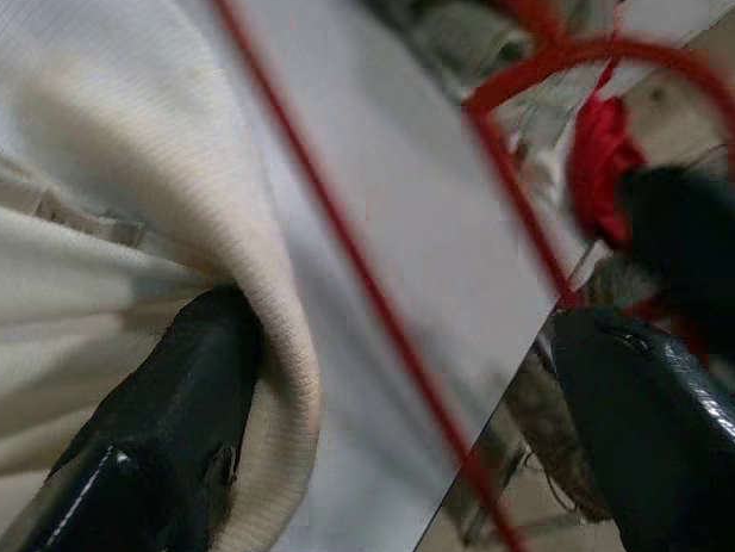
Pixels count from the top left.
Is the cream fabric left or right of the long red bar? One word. Left
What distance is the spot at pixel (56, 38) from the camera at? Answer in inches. About 3 in.
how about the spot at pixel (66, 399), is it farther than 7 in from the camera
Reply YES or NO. NO
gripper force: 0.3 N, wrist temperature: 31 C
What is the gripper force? 0.3 N
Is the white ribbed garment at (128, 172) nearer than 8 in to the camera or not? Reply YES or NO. YES
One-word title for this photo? Laundry
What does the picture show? Black gripper fingers are close to cream-white fabric and thin red bars over a white surface, with a blurry cluttered background.
